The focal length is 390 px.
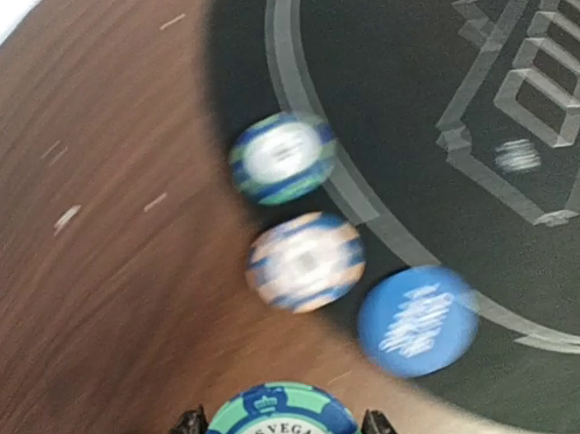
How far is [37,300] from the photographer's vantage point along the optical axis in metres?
0.184

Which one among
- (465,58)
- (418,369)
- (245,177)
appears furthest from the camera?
(465,58)

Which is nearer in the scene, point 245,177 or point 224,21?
point 245,177

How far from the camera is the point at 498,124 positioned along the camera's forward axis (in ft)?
0.637

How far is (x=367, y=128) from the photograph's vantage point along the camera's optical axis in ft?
0.644

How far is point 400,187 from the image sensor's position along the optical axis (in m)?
0.187

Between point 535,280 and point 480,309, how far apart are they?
35 millimetres

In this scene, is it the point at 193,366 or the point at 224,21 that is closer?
the point at 193,366

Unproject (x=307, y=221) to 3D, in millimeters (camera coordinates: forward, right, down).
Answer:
(175, 8, 2)

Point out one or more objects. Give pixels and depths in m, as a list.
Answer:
- blue button [417, 320]: 0.167 m
- black round mat [455, 54]: 0.207 m
- teal chip [282, 158]: 0.183 m
- orange-white chip [304, 263]: 0.170 m

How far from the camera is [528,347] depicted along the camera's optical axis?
16.3 centimetres

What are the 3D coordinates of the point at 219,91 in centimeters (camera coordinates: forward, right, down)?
(20.7, -3.8, -6.9)

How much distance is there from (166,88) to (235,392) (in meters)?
0.169

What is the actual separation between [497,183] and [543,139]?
0.046 m

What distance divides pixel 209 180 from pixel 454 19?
182 millimetres

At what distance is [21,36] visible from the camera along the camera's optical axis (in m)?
0.239

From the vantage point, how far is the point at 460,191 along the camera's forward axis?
0.608 feet

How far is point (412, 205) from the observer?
185 mm
